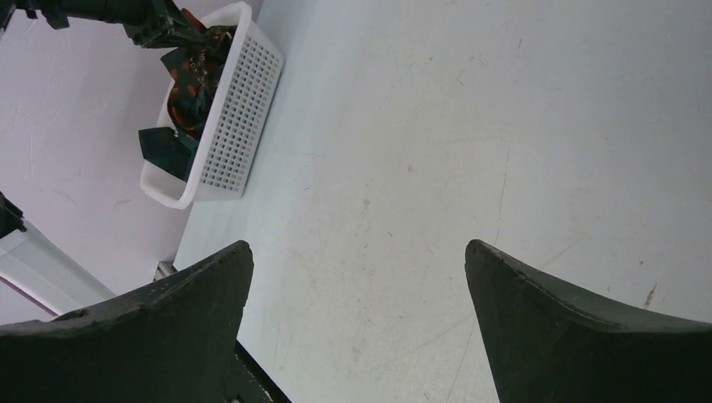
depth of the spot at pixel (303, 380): 446 mm
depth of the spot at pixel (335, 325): 431 mm
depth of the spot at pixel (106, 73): 703 mm
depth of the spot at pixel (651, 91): 270 mm
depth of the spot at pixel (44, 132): 661 mm
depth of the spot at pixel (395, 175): 420 mm
